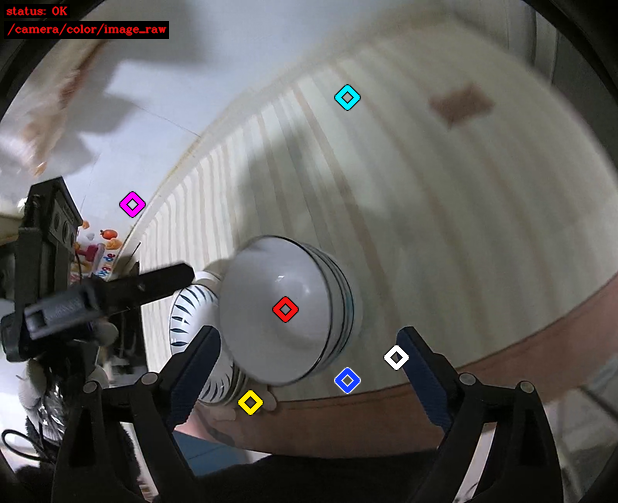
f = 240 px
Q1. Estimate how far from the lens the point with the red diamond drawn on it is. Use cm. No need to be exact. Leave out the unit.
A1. 23

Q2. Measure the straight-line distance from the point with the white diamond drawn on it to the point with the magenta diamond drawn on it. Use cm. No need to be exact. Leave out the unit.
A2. 64

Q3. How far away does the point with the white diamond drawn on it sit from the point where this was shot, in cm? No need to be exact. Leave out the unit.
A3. 20

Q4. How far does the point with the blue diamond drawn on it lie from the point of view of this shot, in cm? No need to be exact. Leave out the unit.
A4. 22

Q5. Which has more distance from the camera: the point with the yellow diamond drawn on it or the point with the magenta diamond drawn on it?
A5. point with the magenta diamond drawn on it

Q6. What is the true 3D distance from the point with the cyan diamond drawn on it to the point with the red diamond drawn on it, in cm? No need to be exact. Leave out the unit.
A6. 29

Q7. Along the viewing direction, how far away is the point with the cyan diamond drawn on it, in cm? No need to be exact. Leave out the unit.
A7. 27

